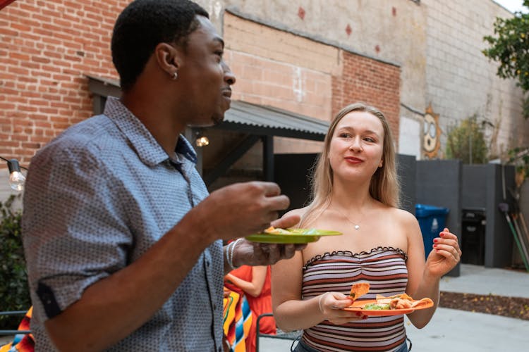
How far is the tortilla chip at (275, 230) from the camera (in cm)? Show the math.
Endpoints: (265, 229), (290, 233)
Actual span ≈ 6.7 cm
Span in pixels = sqrt((290 - 265)^2 + (233 - 229)^2) = 25 px
Focal length ≈ 560 px
Depth = focal length * actual span / span in pixels = 560 * 6.7 / 25 = 150.1 cm
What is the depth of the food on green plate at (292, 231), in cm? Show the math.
Endpoints: (264, 230), (315, 232)
Actual span ≈ 13.6 cm
Span in pixels = sqrt((315 - 264)^2 + (232 - 230)^2) = 51 px
Depth = focal length * actual span / span in pixels = 560 * 13.6 / 51 = 149.3 cm
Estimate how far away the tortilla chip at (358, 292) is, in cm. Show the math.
Endpoints: (349, 296), (369, 284)
Actual span ≈ 8.7 cm
Span in pixels = sqrt((369 - 349)^2 + (296 - 284)^2) = 23 px
Depth = focal length * actual span / span in pixels = 560 * 8.7 / 23 = 211.8 cm
